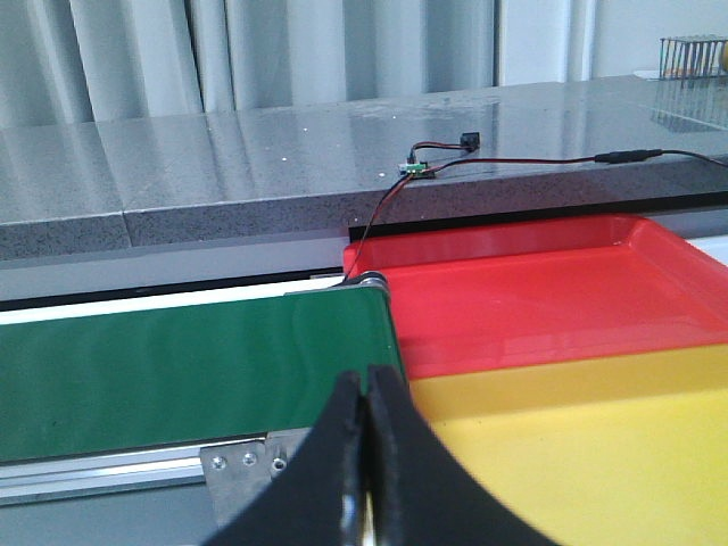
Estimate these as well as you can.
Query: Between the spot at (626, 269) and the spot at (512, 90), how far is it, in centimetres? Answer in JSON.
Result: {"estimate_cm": 60.8}
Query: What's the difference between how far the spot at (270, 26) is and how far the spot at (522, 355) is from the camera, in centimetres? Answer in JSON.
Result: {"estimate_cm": 80.4}
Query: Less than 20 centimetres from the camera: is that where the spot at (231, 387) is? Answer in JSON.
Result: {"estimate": false}
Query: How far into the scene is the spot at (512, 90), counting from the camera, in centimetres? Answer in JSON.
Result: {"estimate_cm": 107.5}
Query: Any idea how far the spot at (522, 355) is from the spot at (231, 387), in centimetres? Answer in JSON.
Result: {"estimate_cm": 20.2}
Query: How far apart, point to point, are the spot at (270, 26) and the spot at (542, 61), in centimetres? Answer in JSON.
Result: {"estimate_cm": 57.4}
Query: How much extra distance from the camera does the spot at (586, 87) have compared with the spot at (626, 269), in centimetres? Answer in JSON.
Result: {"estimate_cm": 47.1}
